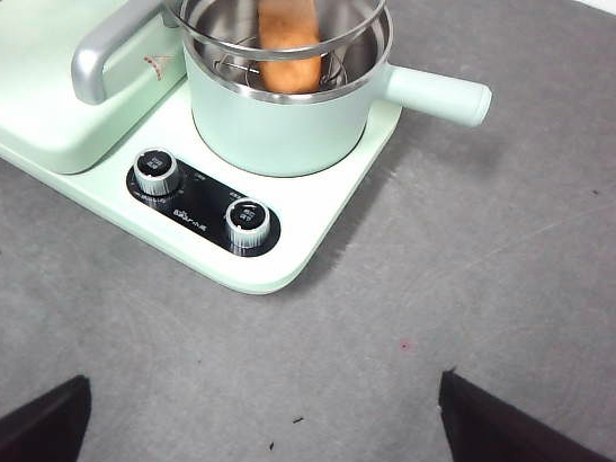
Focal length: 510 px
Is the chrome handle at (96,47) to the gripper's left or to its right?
I'm going with left.
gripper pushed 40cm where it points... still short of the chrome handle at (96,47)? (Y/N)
N
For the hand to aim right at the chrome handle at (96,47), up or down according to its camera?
Should be up.
